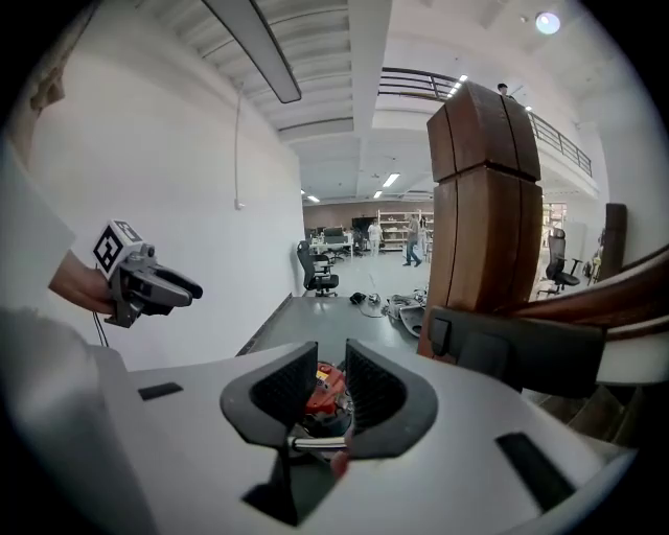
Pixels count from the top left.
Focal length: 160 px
Depth-wise, the point at (344, 324) or the point at (240, 171): which comes first? Answer in a sentence. When the point at (344, 324) and the point at (240, 171) are compared by distance to the camera, the closer is the point at (240, 171).
Depth-wise, the point at (244, 249) or the point at (343, 153): which comes first? Answer in a sentence. When the point at (244, 249) and the point at (343, 153) are compared by distance to the camera, the closer is the point at (244, 249).
Depth-wise, the point at (362, 205) or the point at (348, 286): which comes first? Answer in a sentence. When the point at (362, 205) and the point at (348, 286) are compared by distance to the camera, the closer is the point at (348, 286).
